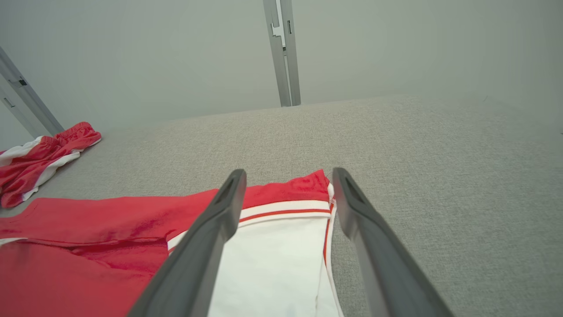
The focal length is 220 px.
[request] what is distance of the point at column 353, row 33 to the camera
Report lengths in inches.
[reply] ~25 in
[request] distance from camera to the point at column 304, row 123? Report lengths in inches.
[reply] ~16 in
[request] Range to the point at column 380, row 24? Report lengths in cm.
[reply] ~62 cm
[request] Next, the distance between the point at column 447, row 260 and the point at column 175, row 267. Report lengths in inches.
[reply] ~9 in
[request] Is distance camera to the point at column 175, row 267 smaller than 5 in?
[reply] yes
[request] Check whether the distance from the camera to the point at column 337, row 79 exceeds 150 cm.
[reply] no
